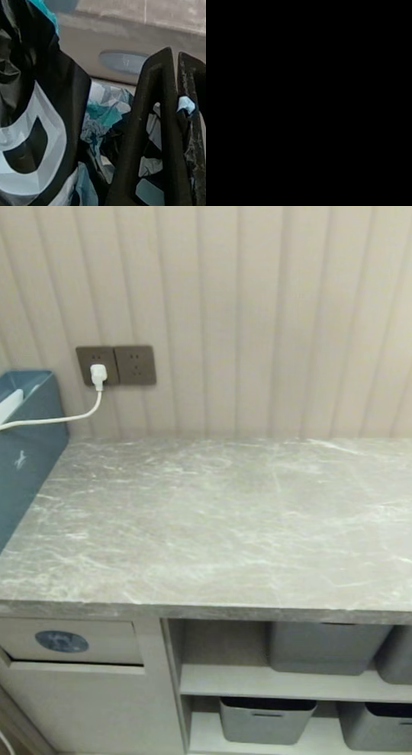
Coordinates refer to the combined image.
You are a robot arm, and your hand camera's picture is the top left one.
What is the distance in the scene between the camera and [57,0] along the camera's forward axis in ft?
1.271

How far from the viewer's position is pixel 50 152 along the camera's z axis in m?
0.126

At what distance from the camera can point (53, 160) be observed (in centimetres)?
12.6

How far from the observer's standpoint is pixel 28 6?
4.85 inches

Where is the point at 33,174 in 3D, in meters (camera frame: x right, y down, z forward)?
(-0.018, 0.019, 0.125)

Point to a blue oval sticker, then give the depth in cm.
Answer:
[120,61], 60.8 cm

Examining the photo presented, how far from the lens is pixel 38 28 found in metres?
0.126

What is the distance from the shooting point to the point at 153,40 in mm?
443

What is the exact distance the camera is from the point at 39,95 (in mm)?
126

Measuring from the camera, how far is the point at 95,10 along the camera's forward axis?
41.8 centimetres

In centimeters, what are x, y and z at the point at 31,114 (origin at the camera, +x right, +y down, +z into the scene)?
(-1.9, 0.3, 12.4)
